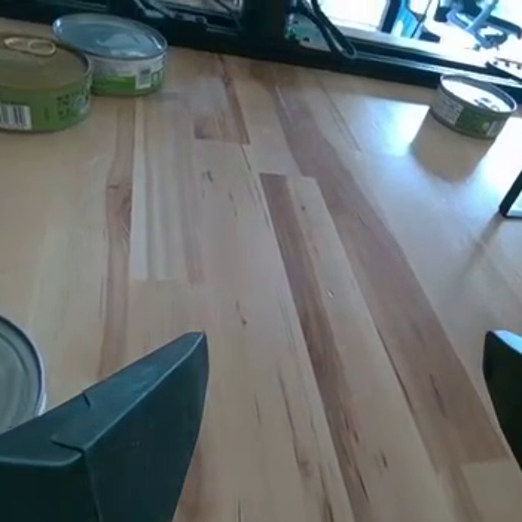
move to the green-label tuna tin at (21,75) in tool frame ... Left by 199 mm, up by 64 mm, forward by 242 mm
